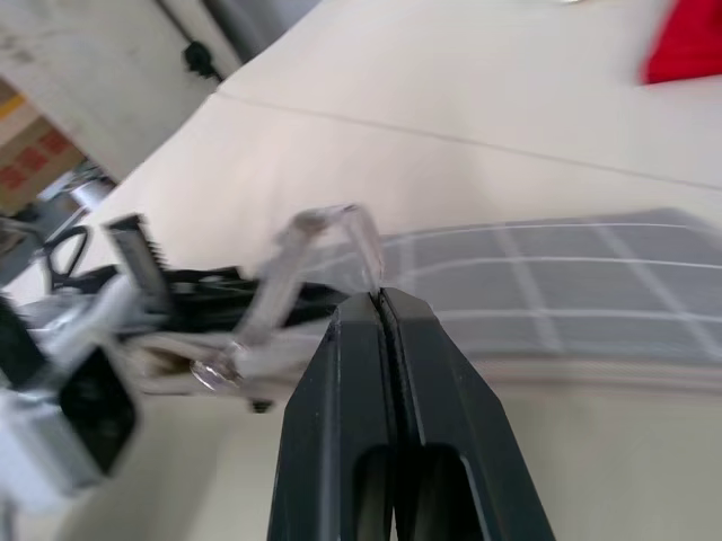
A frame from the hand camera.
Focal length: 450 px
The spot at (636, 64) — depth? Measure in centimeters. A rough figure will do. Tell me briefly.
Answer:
In camera coordinates, the spot at (636, 64) has a depth of 30 centimeters.
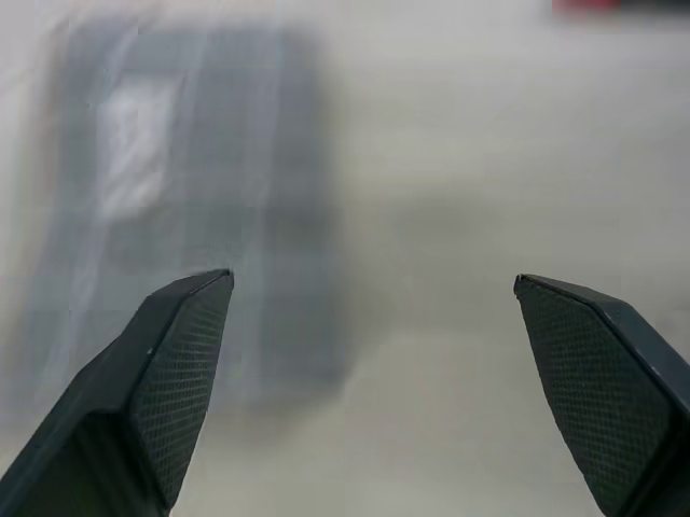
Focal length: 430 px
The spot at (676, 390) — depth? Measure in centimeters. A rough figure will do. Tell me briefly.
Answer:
In camera coordinates, the spot at (676, 390) has a depth of 6 centimeters.
